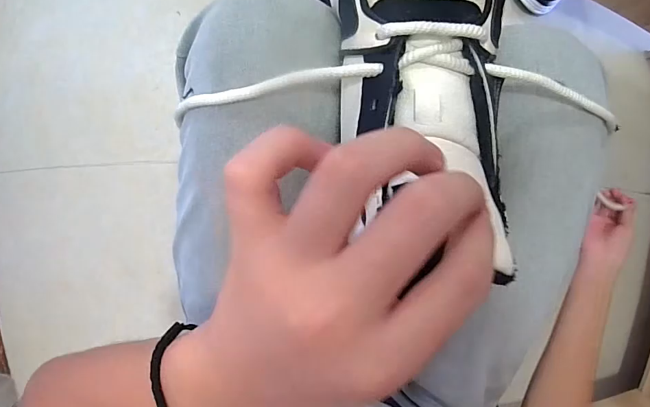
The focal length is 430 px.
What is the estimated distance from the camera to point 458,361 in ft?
0.97

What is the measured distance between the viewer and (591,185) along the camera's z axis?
23.1 centimetres

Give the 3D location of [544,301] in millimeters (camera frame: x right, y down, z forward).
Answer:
(159, 67, 271)

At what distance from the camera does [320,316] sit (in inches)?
4.68

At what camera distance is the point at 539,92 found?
21.0cm

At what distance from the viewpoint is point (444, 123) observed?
6.91 inches

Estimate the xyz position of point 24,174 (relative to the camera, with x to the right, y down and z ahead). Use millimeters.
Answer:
(-643, -83, 747)

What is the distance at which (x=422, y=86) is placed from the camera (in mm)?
179

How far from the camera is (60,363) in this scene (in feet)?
0.82

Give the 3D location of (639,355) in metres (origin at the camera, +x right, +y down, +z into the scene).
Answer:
(0.750, 0.327, 0.747)

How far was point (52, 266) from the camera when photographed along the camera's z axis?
778 millimetres

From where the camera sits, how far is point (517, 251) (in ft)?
0.79
